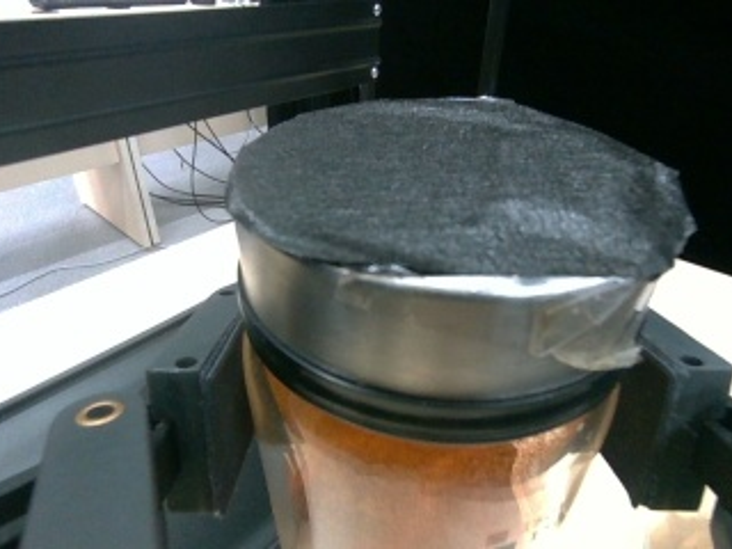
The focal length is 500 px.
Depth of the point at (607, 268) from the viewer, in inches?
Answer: Close to 2.1in.
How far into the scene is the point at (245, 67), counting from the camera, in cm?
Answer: 34.2cm, roughly.
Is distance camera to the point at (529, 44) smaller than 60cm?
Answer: nope
